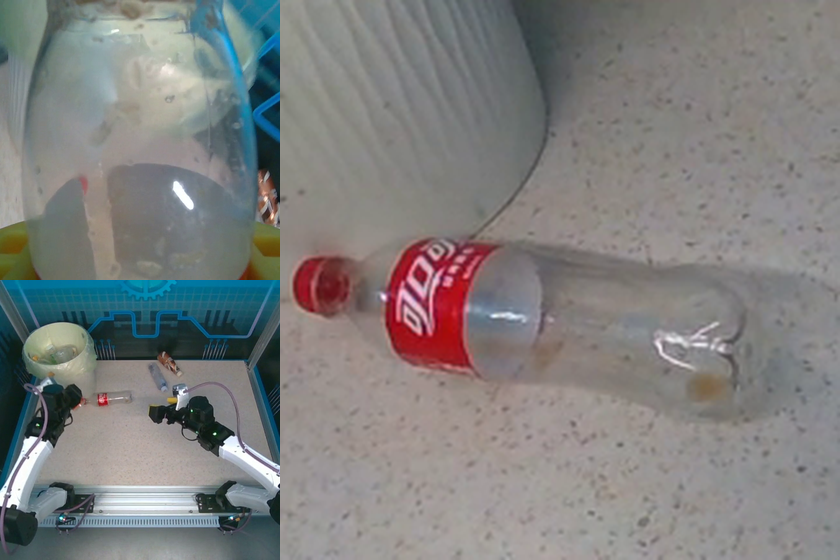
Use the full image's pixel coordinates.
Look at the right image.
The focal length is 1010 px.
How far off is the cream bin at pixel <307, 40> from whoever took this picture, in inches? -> 17.1 in
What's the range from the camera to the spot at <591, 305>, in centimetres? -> 40.9 cm
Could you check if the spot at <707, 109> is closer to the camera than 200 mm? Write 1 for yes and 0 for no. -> 0
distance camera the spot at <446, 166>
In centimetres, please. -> 51.8 cm
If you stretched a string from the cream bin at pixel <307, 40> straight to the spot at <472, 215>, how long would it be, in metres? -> 0.147 m
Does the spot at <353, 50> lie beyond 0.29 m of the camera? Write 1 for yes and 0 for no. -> 1
